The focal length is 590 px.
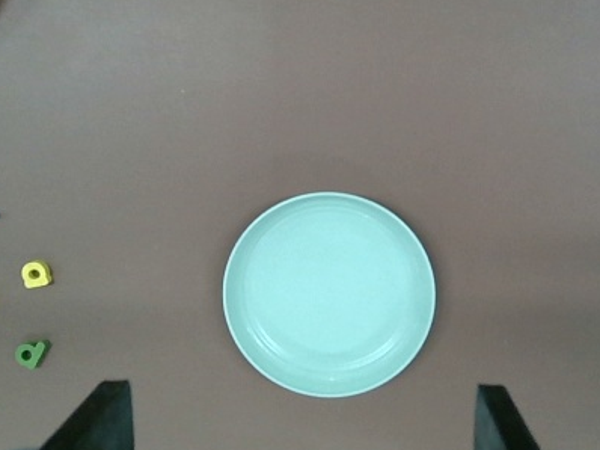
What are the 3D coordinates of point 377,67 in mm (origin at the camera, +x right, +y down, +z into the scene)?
(72, -145, 527)

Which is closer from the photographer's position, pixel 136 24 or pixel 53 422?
pixel 136 24

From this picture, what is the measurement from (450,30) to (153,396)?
46.4 cm

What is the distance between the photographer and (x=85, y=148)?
0.58 meters

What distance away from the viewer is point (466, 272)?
0.55 m

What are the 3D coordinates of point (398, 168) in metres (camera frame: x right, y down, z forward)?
(0.093, -0.053, 0.543)

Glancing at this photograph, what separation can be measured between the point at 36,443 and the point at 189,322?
21.4 cm

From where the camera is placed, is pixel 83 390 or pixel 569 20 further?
pixel 83 390

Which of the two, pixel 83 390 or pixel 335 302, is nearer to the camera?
pixel 335 302

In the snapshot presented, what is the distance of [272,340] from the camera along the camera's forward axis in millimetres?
582

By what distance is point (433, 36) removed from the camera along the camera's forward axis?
1.691 feet

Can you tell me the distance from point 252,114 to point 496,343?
1.060ft

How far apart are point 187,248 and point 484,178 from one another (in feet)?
0.96

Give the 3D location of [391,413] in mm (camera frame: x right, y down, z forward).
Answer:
(92, 187, 591)

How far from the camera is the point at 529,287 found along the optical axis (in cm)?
54.9

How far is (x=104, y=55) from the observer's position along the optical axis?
55.6 cm

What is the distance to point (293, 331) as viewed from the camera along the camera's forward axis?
1.904 feet

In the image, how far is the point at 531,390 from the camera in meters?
0.57

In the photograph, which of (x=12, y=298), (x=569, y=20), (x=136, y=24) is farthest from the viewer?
(x=12, y=298)

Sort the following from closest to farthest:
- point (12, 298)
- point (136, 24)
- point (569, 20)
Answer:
point (569, 20) → point (136, 24) → point (12, 298)

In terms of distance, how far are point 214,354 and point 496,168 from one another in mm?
331

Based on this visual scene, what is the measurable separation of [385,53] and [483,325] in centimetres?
27.6

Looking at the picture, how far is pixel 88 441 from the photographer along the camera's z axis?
131 millimetres
